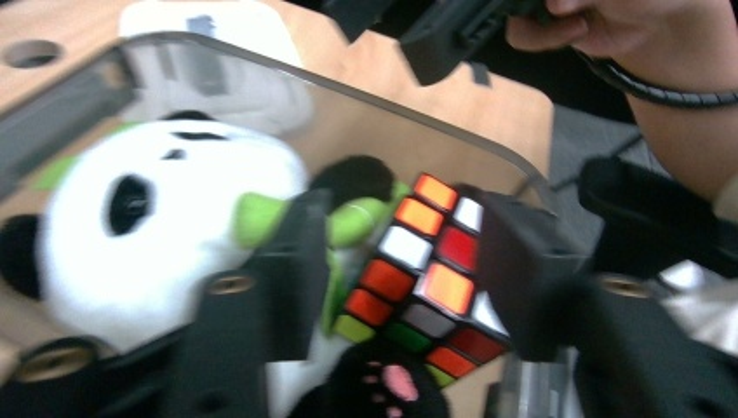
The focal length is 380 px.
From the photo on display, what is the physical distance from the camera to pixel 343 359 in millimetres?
138

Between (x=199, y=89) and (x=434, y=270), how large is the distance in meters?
0.18

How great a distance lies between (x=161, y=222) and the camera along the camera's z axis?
15.2 cm

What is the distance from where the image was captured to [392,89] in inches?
16.83

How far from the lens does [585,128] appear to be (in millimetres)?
1501

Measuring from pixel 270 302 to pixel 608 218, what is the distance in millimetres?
407

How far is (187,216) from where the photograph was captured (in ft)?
0.50

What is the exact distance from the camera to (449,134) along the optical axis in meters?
0.20

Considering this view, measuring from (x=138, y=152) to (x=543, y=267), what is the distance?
169 millimetres

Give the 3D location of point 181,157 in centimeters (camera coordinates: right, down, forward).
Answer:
(-8.3, -2.3, 16.6)

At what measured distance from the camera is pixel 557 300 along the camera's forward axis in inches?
2.97

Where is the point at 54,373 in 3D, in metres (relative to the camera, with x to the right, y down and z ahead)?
(-0.045, 0.024, 0.054)

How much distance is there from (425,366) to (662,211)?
0.36 metres

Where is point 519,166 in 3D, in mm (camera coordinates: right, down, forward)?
(77, -22, 194)

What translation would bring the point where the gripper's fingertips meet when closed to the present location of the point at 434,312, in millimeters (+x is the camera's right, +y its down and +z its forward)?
(12, 27, 14)

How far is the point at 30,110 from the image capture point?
164 mm

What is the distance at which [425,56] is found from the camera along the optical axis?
0.14 metres

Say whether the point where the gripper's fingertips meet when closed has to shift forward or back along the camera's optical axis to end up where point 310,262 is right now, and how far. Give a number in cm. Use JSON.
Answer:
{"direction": "back", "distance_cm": 3.0}

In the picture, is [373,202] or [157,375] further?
[373,202]

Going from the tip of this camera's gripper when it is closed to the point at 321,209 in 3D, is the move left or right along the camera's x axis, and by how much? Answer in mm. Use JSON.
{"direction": "left", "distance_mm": 22}

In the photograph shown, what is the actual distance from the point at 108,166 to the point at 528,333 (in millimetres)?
176

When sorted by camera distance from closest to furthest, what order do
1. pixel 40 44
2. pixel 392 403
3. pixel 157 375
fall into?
pixel 157 375 < pixel 392 403 < pixel 40 44

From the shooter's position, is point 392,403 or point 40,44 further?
point 40,44

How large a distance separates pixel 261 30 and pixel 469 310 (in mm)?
446

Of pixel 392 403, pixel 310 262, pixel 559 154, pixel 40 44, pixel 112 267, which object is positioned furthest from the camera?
pixel 559 154

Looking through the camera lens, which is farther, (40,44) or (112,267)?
(40,44)

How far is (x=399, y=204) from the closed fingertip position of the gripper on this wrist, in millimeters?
37
